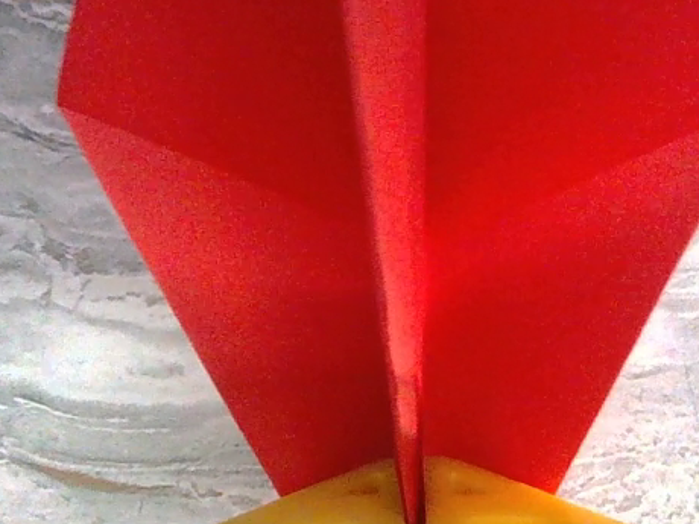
Which one's nearer, pixel (558, 184) or the table at (34, 403)? pixel (558, 184)
Compared to pixel (427, 40), how much farther from the lens is pixel (17, 154), in centimeters? No need to be exact. 3
How far are the table at (34, 403) and the paper plane at (552, 204) from each other, in centimeters? No need to be exact. 9
Which is closer to where the photo was taken from, pixel (227, 505) or the paper plane at (552, 204)? paper plane at (552, 204)
What's the z-distance of pixel (629, 401) from the camera, in centimeters? No need to be exact. 11
Camera-to-pixel (543, 365) range, in centimeters? No need to be exact. 8
I'd like to know the distance between pixel (558, 184) and pixel (227, 505). (in centimeters) No need to be exact. 8
For this image, determine the depth of pixel (433, 61). (in centimeters) No need to be exact. 7
